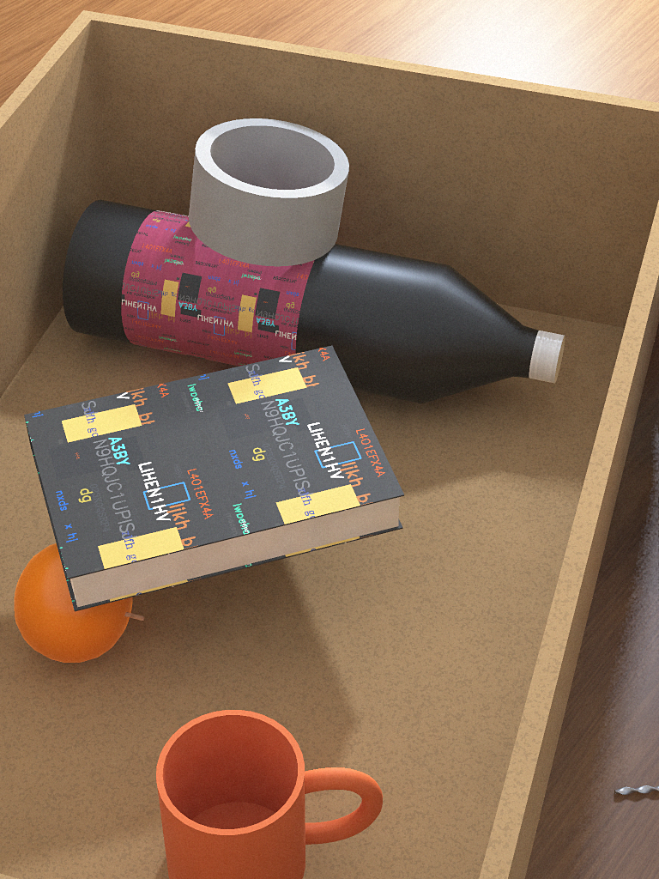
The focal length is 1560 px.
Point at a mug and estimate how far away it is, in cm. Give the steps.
Position in the image: (244, 791)
Edge pixels: (158, 794), (382, 794)
Size in the image = 382 − 158 = 224 px
True size ≈ 10.5 cm
Distance = focal length × true size ÷ size in the image = 1560 × 10.5 ÷ 224 = 73.1 cm
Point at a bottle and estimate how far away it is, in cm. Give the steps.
Position in the image: (295, 308)
Edge pixels: (64, 264), (561, 358)
Size in the image = √((561 − 64)² + (358 − 264)²) = 506 px
True size ≈ 31.4 cm
Distance = focal length × true size ÷ size in the image = 1560 × 31.4 ÷ 506 = 96.8 cm
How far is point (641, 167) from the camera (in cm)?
96.1
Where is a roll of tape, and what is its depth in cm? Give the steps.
Position in the image: (265, 212)
Edge pixels: (192, 181), (342, 203)
Size in the image = √((342 − 192)² + (203 − 181)²) = 152 px
True size ≈ 9.2 cm
Distance = focal length × true size ÷ size in the image = 1560 × 9.2 ÷ 152 = 94.4 cm
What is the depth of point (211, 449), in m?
0.83
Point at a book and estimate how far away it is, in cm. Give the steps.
Position in the image: (210, 475)
Edge pixels: (48, 513), (373, 431)
Size in the image = √((373 − 48)² + (513 − 431)²) = 335 px
True size ≈ 17.7 cm
Distance = focal length × true size ÷ size in the image = 1560 × 17.7 ÷ 335 = 82.4 cm
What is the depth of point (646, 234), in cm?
99.3
